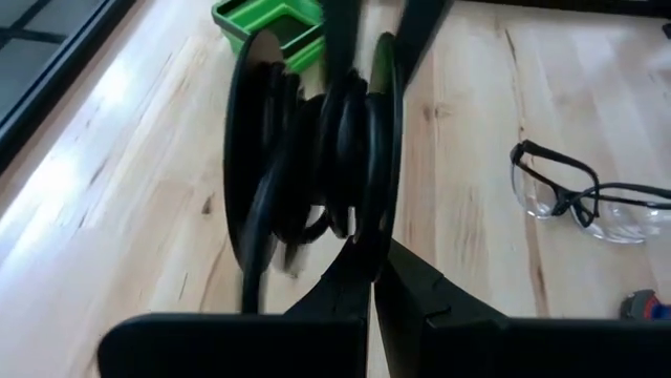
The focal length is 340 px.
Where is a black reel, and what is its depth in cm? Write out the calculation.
Location: (312, 147)
Edges: (224, 170), (398, 175)
Size in pixels = √((398 - 224)² + (175 - 170)²) = 174 px
Actual size ≈ 4.6 cm
Distance from the camera = focal length · actual size / size in pixels = 340 · 4.6 / 174 = 9.0 cm
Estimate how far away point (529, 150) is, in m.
0.337
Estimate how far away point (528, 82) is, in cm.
40.4
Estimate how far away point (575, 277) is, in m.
0.277
